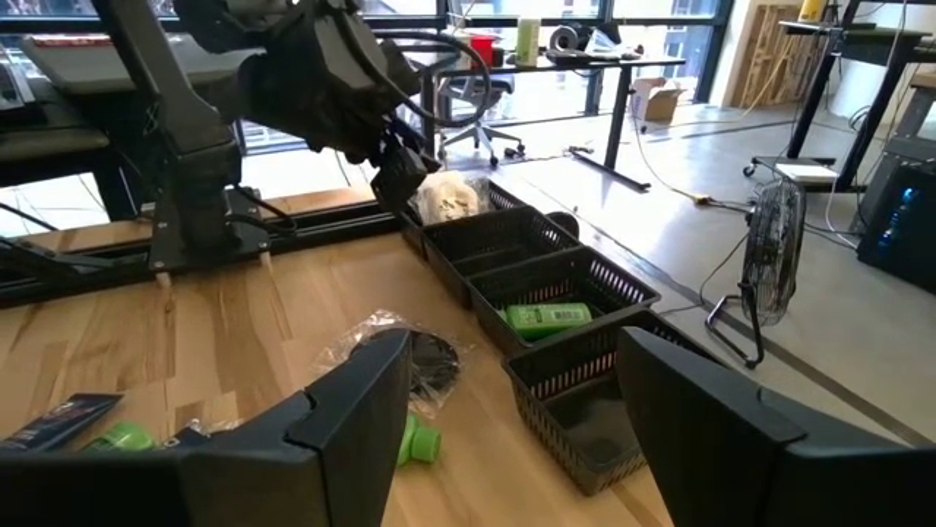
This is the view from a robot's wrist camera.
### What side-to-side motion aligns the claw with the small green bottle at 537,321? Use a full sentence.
The off-center distance of the small green bottle at 537,321 from the gripper centerline is 4.5 cm right.

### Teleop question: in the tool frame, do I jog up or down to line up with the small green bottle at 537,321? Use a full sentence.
To aim directly at the small green bottle at 537,321, the end effector must shift, in its own frame, down.

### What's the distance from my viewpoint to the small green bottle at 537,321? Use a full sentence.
From the viewpoint of this photo, the small green bottle at 537,321 is 45.2 cm away.

